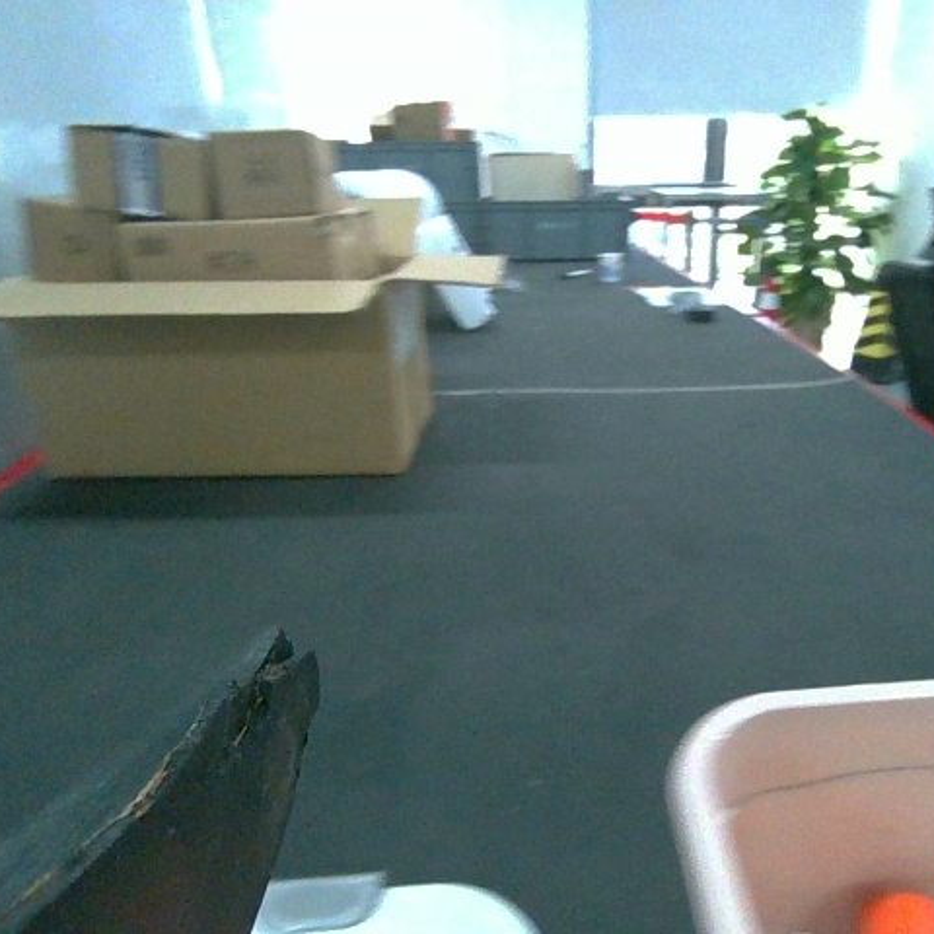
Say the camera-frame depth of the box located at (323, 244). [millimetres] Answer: Roughly 925 mm
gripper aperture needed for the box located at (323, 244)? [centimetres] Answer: Roughly 6.6 cm
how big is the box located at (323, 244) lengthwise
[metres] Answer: Roughly 0.302 m
